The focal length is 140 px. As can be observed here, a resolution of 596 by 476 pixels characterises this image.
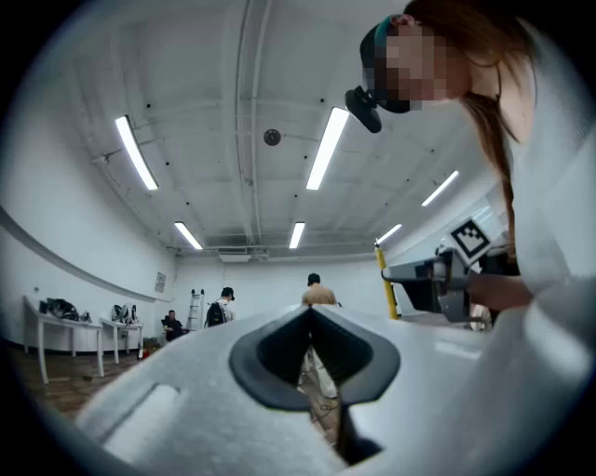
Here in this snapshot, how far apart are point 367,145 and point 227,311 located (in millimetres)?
3457

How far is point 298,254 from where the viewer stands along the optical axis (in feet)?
14.081

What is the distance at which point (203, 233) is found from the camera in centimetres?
340.6

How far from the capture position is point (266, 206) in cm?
317.8

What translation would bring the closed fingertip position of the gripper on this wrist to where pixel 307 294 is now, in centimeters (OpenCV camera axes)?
(7.2, 71.3, 165.2)

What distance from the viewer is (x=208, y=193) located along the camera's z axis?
2410mm

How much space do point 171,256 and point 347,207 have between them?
17.363 ft

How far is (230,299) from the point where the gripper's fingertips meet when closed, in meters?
2.158

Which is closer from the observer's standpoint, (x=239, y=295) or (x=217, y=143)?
(x=217, y=143)

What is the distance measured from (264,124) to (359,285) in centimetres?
484.2

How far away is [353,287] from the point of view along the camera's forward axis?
4225 millimetres

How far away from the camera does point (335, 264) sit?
4.555m

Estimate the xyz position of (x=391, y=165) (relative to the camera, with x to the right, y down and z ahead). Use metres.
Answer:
(1.948, -1.550, 2.548)

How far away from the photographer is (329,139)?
140.1 centimetres

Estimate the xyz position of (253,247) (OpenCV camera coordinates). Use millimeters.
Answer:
(-1370, 332, 3881)

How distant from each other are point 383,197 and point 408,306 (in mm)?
3600

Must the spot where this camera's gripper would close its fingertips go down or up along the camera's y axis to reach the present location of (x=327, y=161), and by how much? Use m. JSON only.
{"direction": "up", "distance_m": 0.999}

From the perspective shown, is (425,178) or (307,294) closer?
(307,294)

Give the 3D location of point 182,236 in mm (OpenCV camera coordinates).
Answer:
(-3298, 11, 3182)

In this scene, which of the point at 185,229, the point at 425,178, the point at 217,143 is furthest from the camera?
the point at 425,178

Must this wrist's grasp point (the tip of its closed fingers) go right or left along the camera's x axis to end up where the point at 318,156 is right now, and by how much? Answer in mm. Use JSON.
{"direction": "right", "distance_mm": 192}

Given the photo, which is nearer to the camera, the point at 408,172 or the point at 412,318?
the point at 408,172

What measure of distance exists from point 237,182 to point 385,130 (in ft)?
9.078

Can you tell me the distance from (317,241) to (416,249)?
321.0 centimetres

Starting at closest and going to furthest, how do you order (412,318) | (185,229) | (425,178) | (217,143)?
(217,143) < (185,229) < (425,178) < (412,318)

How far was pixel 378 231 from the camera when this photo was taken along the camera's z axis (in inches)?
191.16

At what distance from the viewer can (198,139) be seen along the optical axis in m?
1.529
